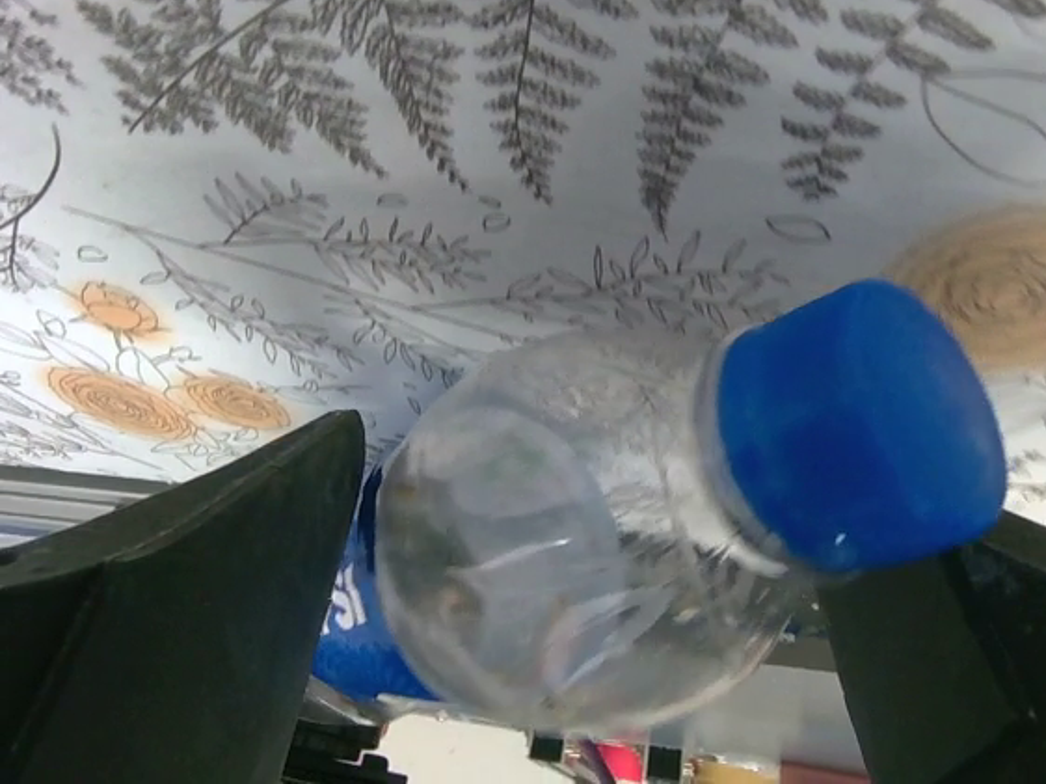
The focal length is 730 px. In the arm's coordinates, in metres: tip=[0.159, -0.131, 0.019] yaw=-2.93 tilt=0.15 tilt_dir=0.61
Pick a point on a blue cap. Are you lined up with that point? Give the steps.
Blue cap: at (853, 410)
Going straight down, the gripper lands at: (581, 392)
Offset right in the image ≈ 0.034 m
Offset up in the image ≈ 0.065 m (measured parallel to the ground, though from here the point appears below the landing spot)
Image right, in the arm's axes = (cos(yaw), sin(yaw)) = (cos(-2.93), sin(-2.93)) = (-0.978, -0.210)
Image up, in the arm's axes = (-sin(yaw), cos(yaw)) = (0.210, -0.978)
Move = offset right · image right + offset up · image up = 0.034 · (-0.978, -0.210) + 0.065 · (0.210, -0.978) = (-0.020, -0.071) m
Target = tip + move = (0.159, -0.131) + (-0.020, -0.071) = (0.139, -0.202) m
Distance to move = √((-0.020)² + (-0.071)²) = 0.074 m
Lined up (within 0.02 m)? 0.074 ≥ 0.02, so no
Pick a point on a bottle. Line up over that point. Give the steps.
Bottle: at (615, 513)
Going straight down, the gripper lands at: (581, 392)
Offset right in the image ≈ 0.010 m
Offset up in the image ≈ 0.044 m (measured parallel to the ground, though from here the point appears below the landing spot)
Image right, in the arm's axes = (cos(yaw), sin(yaw)) = (cos(-2.93), sin(-2.93)) = (-0.978, -0.210)
Image up, in the arm's axes = (-sin(yaw), cos(yaw)) = (0.210, -0.978)
Move = offset right · image right + offset up · image up = 0.010 · (-0.978, -0.210) + 0.044 · (0.210, -0.978) = (-0.001, -0.045) m
Target = tip + move = (0.159, -0.131) + (-0.001, -0.045) = (0.158, -0.176) m
Distance to move = √((-0.001)² + (-0.045)²) = 0.045 m
Lined up already (within 0.02 m)? 0.045 ≥ 0.02, so no
